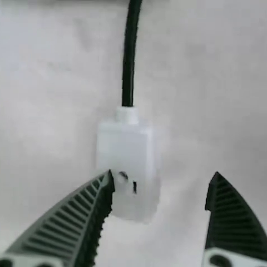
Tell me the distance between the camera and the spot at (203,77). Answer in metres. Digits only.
0.112
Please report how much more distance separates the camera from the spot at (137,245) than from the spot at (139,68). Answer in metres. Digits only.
0.045
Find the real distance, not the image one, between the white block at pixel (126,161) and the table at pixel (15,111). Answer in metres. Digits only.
0.057
